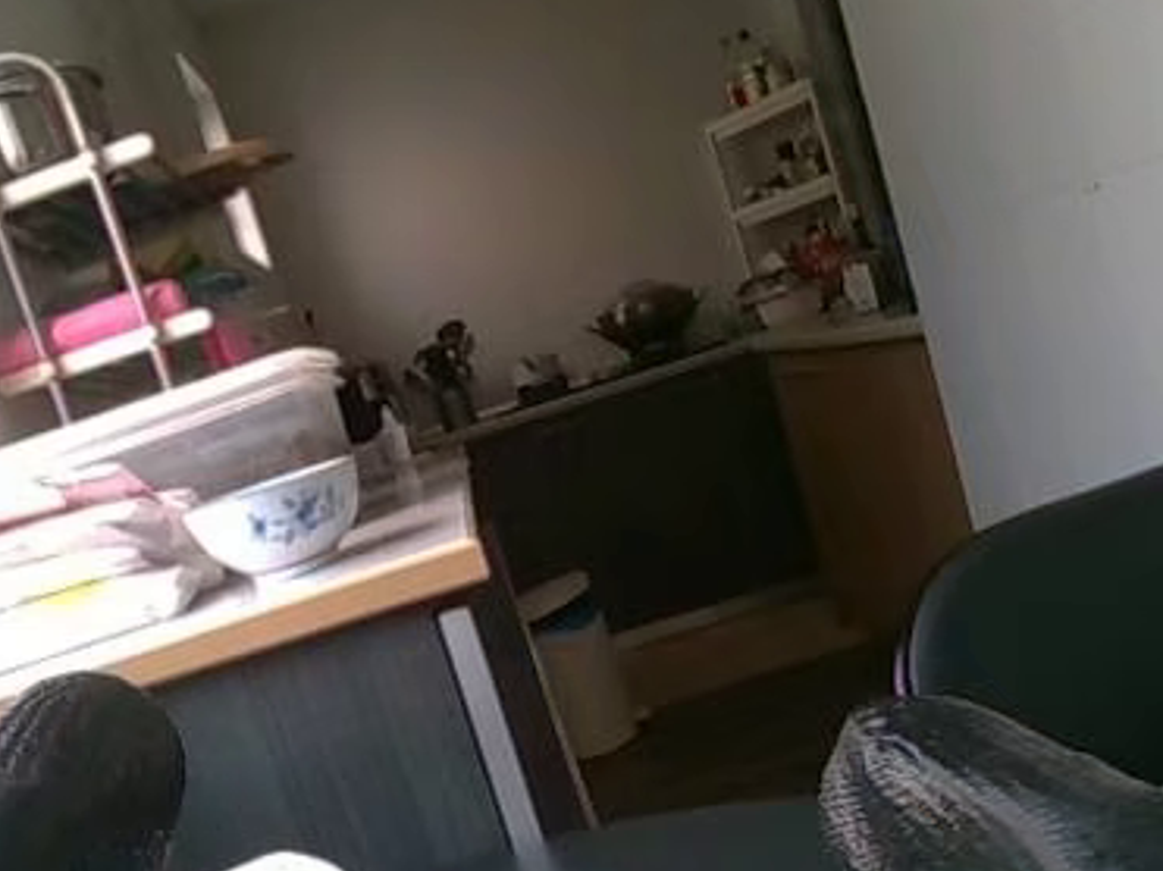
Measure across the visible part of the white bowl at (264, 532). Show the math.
Physical size: about 10.4 cm
Opposite edges: (207, 553), (358, 499)
Apparent size = sqrt((358 - 207)^2 + (553 - 499)^2) = 160 px
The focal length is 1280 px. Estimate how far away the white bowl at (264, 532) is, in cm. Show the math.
Distance from the camera = focal length * physical size / apparent size = 1280 * 10.4 / 160 = 83.2 cm
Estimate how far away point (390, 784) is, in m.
0.771
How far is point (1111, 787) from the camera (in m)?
0.073
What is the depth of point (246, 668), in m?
0.767
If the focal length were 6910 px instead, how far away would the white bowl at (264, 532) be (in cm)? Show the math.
Distance from the camera = focal length * physical size / apparent size = 6910 * 10.4 / 160 = 449.1 cm
